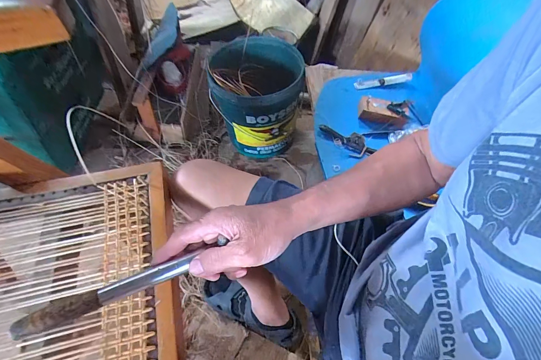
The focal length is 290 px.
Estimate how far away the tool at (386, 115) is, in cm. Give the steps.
Edges: (358, 108), (409, 118)
Real span across the line of sight ≈ 14.1 cm
Span in the image = sqrt((409 - 358)^2 + (118 - 108)^2) = 52 px
Distance = focal length * real span / span in the image = 290 * 14.1 / 52 = 78.6 cm
